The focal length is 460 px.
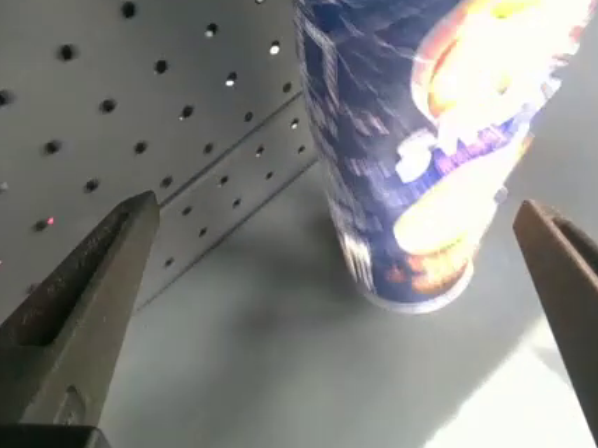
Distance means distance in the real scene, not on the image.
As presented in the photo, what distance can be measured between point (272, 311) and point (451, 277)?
0.09m

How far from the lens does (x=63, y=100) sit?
0.505 ft

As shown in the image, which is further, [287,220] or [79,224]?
[287,220]

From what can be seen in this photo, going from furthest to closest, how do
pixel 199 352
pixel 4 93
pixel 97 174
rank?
pixel 199 352 → pixel 97 174 → pixel 4 93

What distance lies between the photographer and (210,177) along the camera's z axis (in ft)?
0.74

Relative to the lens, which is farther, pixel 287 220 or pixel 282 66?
pixel 287 220

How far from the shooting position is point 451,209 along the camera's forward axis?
15.8 centimetres

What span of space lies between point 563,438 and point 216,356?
0.17m

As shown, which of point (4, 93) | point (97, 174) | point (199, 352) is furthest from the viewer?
point (199, 352)

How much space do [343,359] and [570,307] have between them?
14.2 cm

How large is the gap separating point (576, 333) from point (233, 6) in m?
0.16

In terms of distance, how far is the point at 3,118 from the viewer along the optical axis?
0.474 ft

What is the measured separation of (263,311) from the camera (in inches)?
9.65

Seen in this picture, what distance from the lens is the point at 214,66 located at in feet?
0.61

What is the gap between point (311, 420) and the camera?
216 mm

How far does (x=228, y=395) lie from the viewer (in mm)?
227

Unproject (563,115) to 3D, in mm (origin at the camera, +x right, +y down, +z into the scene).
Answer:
(165, -68, 285)

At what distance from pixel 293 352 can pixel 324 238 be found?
6.6 centimetres

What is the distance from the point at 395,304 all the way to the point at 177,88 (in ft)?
0.45

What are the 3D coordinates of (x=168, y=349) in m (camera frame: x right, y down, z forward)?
(-0.069, 0.067, 0.242)

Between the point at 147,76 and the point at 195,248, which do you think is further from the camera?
the point at 195,248

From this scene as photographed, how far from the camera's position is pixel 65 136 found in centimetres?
16.2

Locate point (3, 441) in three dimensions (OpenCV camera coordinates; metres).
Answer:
(-0.041, 0.030, 0.062)
